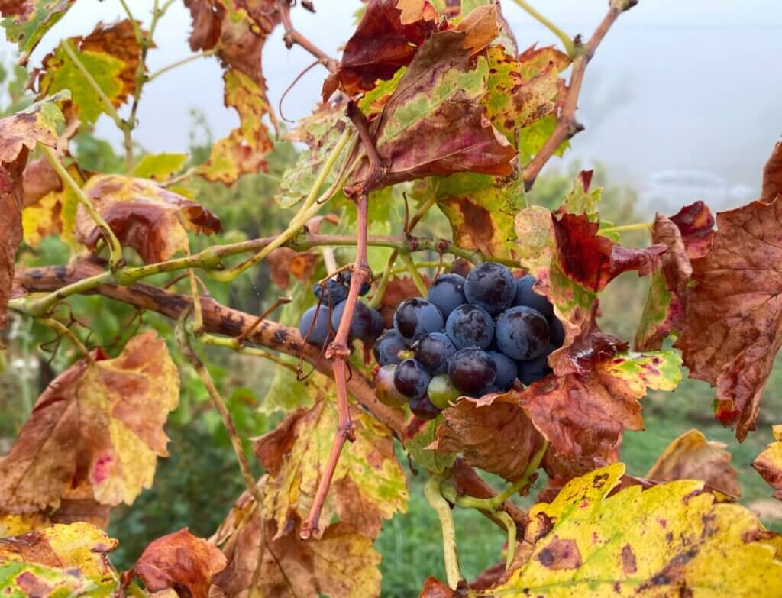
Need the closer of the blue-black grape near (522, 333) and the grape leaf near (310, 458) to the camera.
the blue-black grape
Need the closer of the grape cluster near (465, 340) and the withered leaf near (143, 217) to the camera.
the grape cluster
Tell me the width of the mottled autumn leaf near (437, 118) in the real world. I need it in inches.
about 1.8 inches
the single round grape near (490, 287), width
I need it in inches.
about 0.6 inches
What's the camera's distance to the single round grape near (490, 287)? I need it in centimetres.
about 32.7 centimetres
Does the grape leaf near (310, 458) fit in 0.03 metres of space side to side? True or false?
false
